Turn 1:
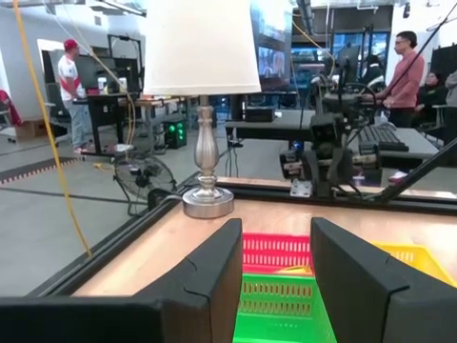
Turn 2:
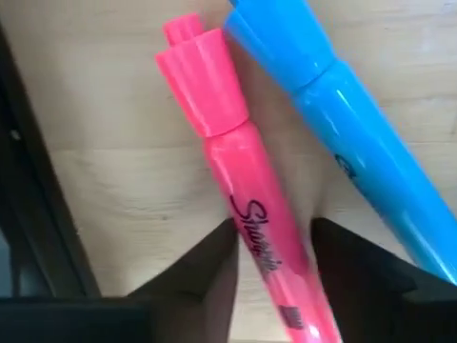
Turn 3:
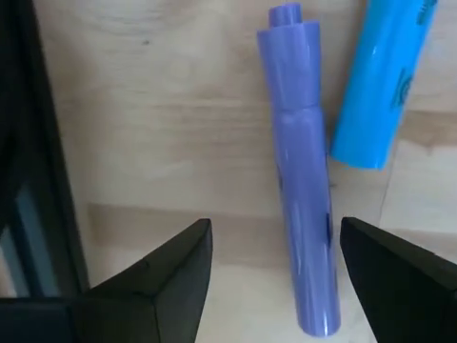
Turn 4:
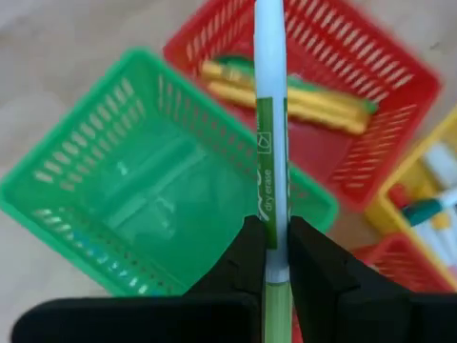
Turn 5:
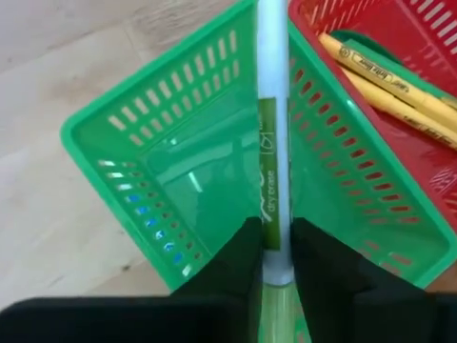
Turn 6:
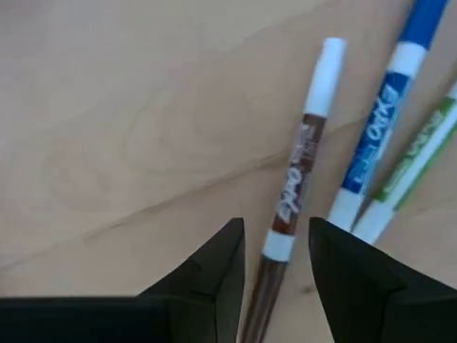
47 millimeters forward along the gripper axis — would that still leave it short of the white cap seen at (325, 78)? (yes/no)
no
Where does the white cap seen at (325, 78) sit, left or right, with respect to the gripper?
Right, as far as I can tell.
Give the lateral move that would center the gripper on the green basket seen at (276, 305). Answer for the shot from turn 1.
Best guess: 31 millimeters right.
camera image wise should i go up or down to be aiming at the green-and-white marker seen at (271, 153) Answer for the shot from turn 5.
Nudge it up.
